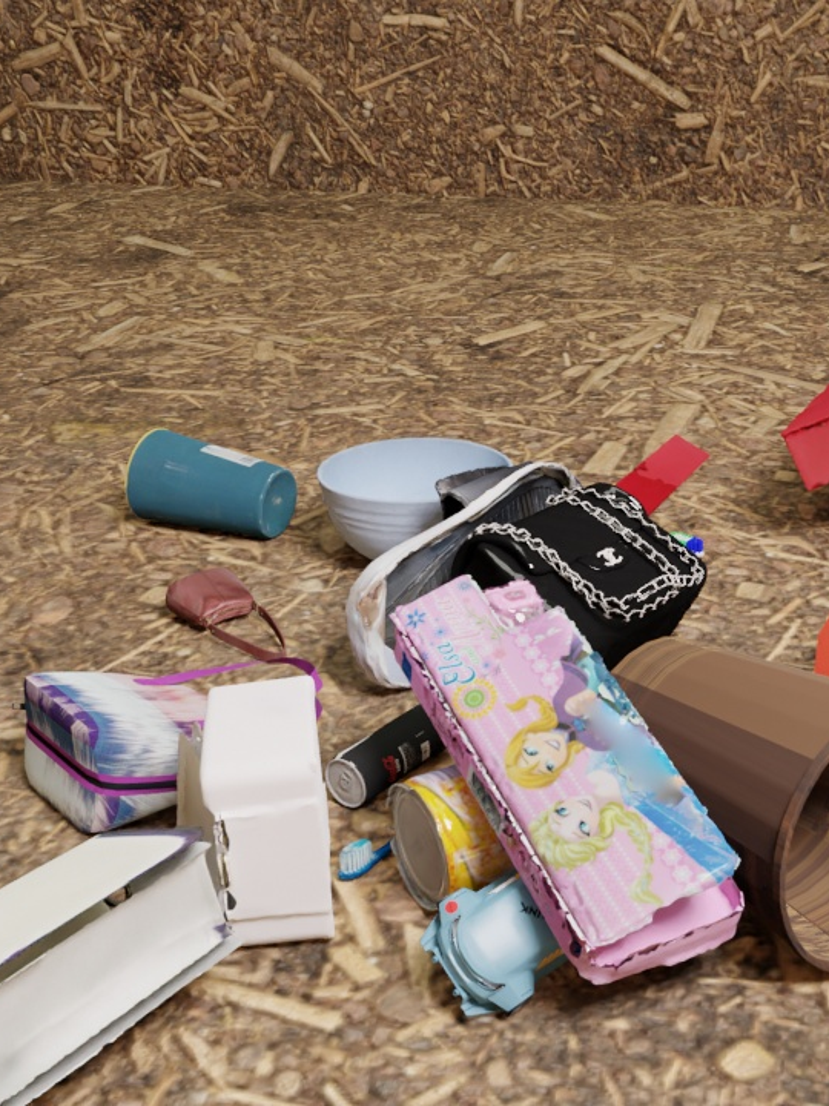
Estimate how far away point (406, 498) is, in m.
1.065
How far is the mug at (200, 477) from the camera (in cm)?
115.6
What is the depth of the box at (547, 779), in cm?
67.4
